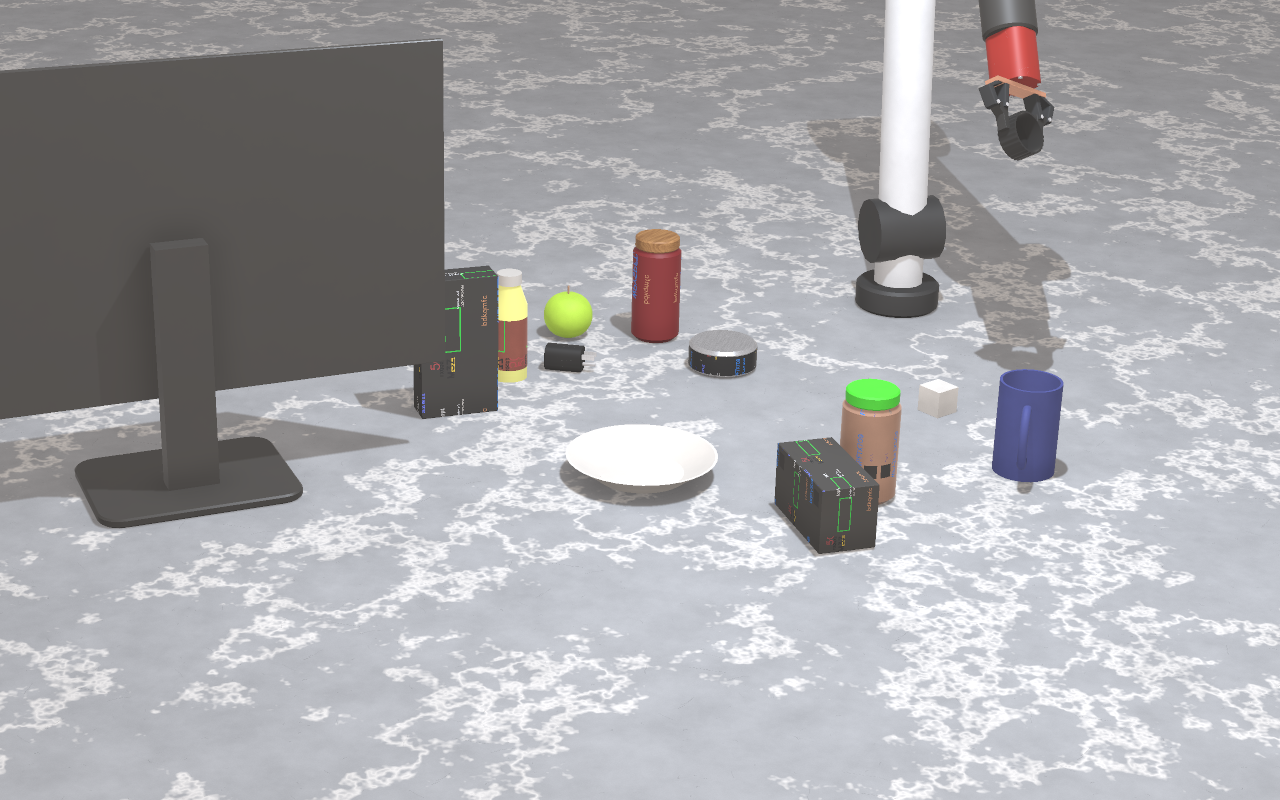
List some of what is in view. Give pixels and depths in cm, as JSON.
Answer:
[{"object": "jar", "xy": [873, 430], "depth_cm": 240.7}, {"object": "monitor", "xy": [215, 248], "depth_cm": 236.3}]

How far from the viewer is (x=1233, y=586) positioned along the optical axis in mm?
2291

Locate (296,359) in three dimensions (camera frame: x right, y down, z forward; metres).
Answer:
(-0.372, -0.044, 2.447)

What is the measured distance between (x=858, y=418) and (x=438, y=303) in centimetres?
47.9

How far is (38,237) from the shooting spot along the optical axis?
2283 millimetres

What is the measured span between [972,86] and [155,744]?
2579 mm

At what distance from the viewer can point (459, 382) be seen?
2.635m

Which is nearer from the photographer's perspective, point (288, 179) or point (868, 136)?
point (288, 179)

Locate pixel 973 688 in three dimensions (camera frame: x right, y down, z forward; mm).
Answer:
(307, 266, 2084)

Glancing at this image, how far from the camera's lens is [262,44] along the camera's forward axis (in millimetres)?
4309

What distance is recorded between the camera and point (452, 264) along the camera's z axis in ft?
10.338

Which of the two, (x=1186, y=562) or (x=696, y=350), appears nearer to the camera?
(x=1186, y=562)

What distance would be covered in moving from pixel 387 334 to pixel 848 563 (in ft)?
1.869

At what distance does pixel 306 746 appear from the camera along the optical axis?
6.427ft

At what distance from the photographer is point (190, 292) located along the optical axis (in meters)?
2.342

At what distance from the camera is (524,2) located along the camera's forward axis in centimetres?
470.7

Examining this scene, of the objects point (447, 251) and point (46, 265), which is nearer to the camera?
point (46, 265)

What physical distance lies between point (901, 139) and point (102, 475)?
1.125 metres
